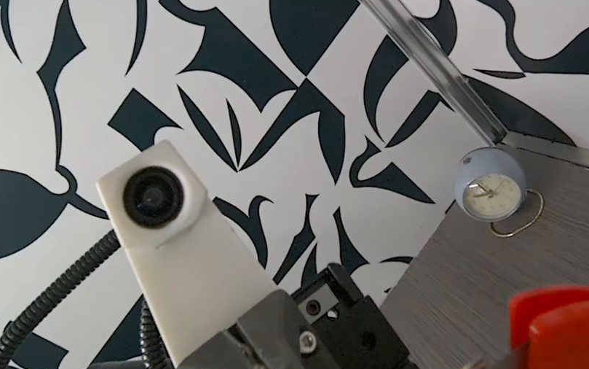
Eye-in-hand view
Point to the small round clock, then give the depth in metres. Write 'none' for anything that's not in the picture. <488, 189>, 0.617 m
